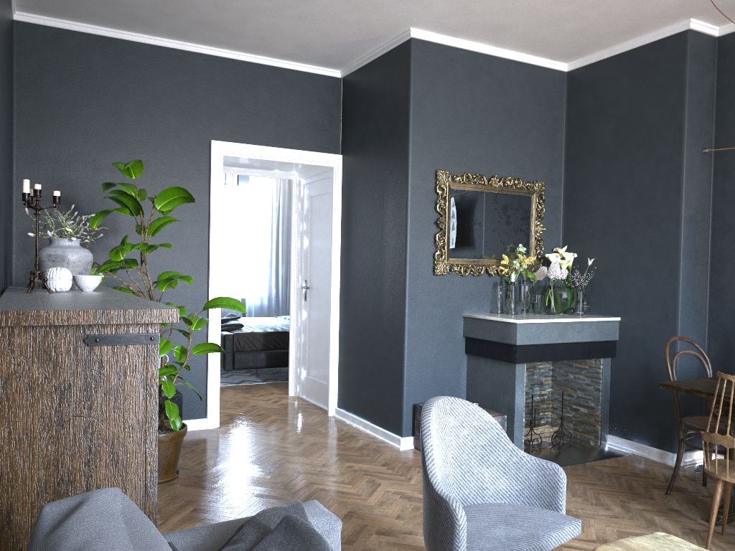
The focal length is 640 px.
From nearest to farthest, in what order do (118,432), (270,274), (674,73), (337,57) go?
(118,432) → (674,73) → (337,57) → (270,274)

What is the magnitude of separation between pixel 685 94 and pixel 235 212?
6.88m

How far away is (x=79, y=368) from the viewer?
1680 mm

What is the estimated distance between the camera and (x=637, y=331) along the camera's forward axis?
4.61m

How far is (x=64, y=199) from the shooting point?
454cm

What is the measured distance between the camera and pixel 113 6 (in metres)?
4.22

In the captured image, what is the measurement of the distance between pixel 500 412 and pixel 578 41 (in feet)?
9.08

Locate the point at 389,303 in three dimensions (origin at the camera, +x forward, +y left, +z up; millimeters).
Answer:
(4780, -164, -131)

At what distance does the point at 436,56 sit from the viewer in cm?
463

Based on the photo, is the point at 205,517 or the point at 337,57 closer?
the point at 205,517

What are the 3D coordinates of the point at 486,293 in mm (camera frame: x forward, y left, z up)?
(4919, -918, -57)

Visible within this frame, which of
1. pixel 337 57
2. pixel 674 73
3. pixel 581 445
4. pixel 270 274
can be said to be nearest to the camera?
pixel 674 73

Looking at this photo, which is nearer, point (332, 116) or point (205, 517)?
point (205, 517)

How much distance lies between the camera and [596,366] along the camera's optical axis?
4798 millimetres

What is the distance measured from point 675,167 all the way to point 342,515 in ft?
10.4

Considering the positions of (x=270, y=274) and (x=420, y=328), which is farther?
(x=270, y=274)

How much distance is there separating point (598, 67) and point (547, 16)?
93 centimetres

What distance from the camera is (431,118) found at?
463 centimetres

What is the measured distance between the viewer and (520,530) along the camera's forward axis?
2165mm

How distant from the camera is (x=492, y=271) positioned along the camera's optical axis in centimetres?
488

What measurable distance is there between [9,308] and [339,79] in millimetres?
4343

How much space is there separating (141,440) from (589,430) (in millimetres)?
3924

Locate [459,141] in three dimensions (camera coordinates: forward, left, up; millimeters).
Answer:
(4750, -683, 1075)
